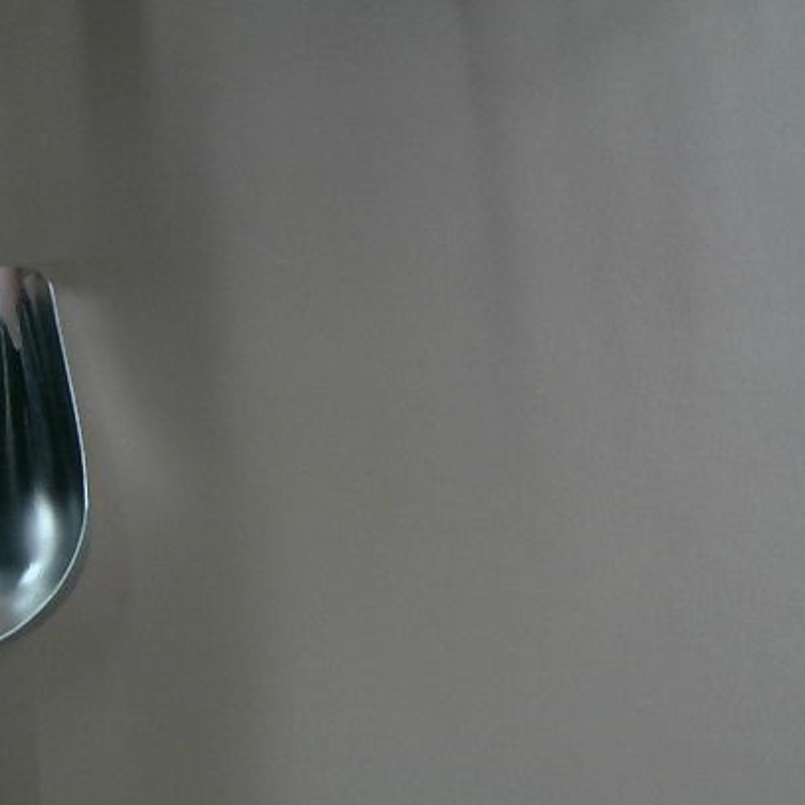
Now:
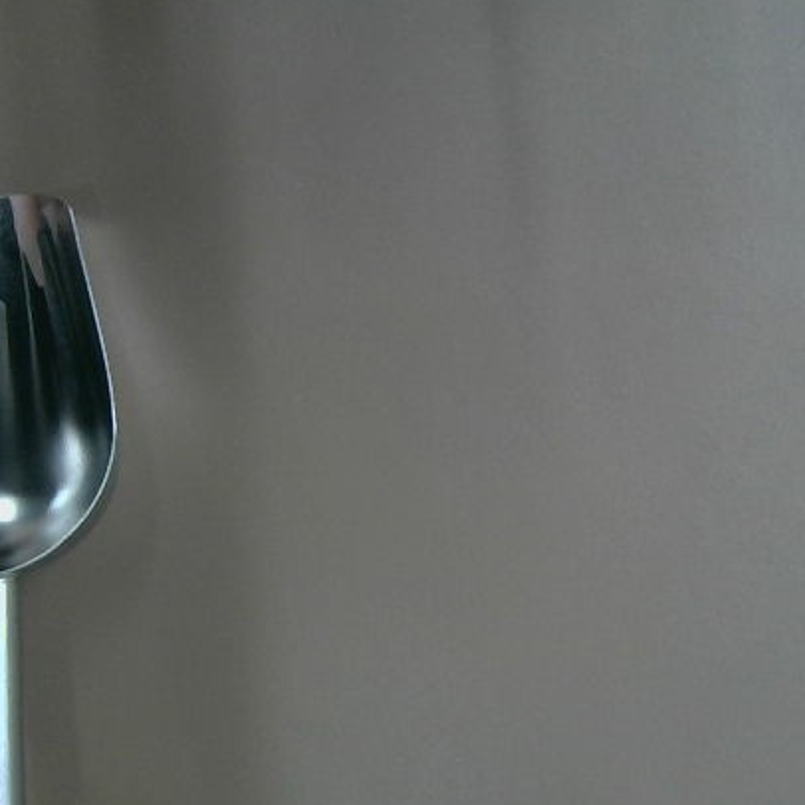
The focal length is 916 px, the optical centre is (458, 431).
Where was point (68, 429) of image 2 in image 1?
[40, 501]
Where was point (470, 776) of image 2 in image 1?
out of view
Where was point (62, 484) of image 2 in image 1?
[33, 558]
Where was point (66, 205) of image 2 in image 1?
[46, 278]
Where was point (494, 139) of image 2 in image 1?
[475, 218]
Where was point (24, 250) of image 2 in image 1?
[4, 322]
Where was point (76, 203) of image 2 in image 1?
[57, 276]
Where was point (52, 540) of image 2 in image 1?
[20, 616]
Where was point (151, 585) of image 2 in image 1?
[121, 660]
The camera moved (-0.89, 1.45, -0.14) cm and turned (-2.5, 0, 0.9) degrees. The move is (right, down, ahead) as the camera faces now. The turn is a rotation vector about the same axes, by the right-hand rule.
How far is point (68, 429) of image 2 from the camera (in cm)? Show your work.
Match in image 1: (40, 501)
Lens distortion: small
With the camera's turn undone = (40, 501) rotated by (2.5, 0, -0.9) degrees = (42, 467)
Disparity in y = 467 - 429 = 38 px
Pixels from centre = 467 - 431 = 36 px
Depth = (focal length · move down - pixels from centre · move ahead) / disparity = (916 · 1.45 - 36 · (-0.14)) / 38 = (1328.2 - (-5.04)) / 38 = 1333.24 / 38 = 35.1 cm
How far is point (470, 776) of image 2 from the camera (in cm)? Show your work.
Match in image 1: out of view, so can't triangulate
Depth ≈ 36.9 cm
